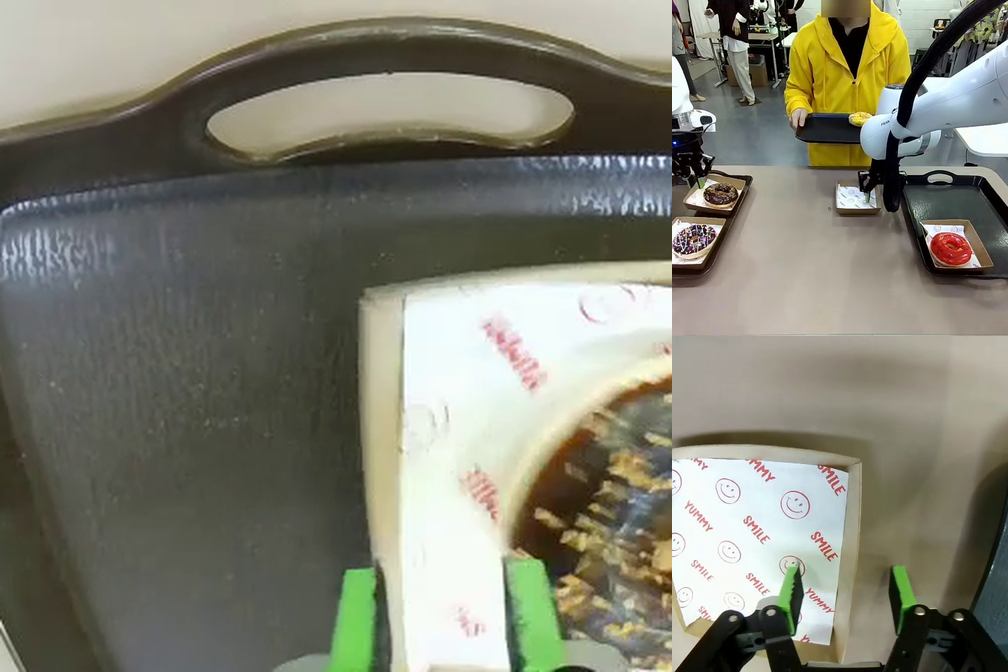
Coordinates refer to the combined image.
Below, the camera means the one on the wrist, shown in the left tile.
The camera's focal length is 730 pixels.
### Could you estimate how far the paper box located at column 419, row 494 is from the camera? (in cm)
Its depth is about 16.5 centimetres.

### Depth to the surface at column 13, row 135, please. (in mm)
Somewhere near 162 millimetres.

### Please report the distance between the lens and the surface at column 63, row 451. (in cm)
Estimated at 21.7 centimetres.

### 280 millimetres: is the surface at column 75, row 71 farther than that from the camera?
No.

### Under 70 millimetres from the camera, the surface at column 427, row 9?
No.

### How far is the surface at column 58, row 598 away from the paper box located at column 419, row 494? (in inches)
Around 5.8 inches.

